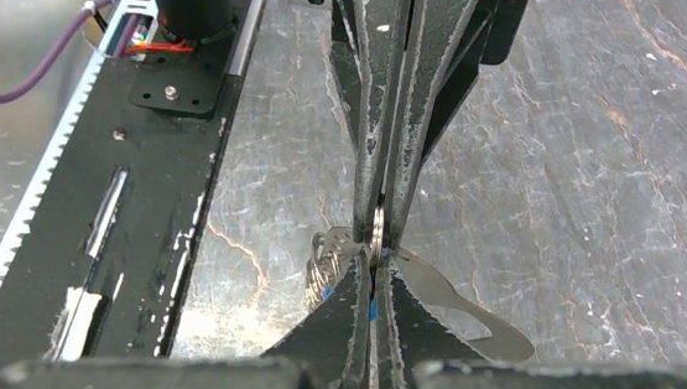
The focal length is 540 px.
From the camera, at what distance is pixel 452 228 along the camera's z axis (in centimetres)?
40.4

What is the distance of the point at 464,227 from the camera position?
405mm

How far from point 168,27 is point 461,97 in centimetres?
35.7

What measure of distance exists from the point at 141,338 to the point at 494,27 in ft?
0.980

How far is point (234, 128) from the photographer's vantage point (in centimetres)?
44.5

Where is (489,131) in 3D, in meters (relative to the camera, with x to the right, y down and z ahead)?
(0.126, -0.053, 0.451)

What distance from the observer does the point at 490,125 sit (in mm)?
456

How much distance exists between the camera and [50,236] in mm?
388

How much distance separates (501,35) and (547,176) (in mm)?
285

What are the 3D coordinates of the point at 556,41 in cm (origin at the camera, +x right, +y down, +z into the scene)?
(20.8, -14.9, 51.0)

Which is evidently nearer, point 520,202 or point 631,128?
point 520,202

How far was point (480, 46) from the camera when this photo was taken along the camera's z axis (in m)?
0.172

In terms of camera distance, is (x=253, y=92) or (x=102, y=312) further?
(x=253, y=92)

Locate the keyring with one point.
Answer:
(333,260)

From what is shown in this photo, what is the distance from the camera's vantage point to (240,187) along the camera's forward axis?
1.369ft

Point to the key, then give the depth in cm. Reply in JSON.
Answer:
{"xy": [467, 321], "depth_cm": 36.7}

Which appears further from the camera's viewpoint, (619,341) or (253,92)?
(253,92)

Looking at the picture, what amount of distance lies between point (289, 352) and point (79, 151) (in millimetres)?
398

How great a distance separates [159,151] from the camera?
428mm
